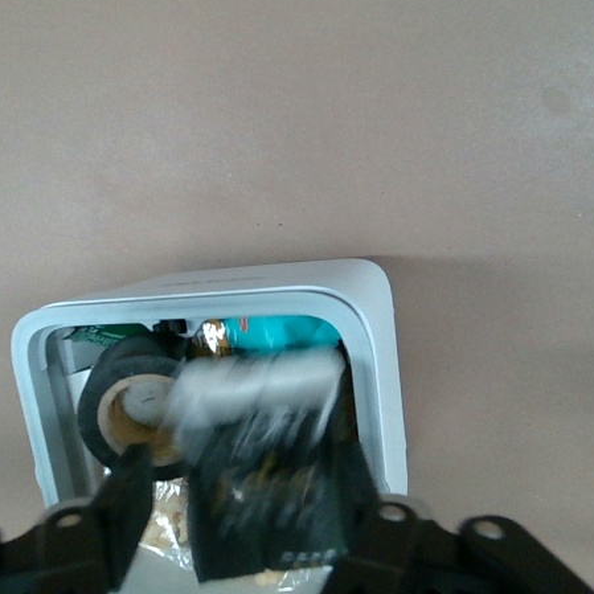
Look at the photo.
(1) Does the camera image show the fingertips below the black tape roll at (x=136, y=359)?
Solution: yes
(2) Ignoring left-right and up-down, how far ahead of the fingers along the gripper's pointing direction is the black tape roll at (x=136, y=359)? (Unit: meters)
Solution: 0.025
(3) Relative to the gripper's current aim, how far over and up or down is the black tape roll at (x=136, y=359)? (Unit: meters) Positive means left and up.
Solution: [0.040, 0.028]
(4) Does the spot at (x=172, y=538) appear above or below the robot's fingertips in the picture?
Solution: below
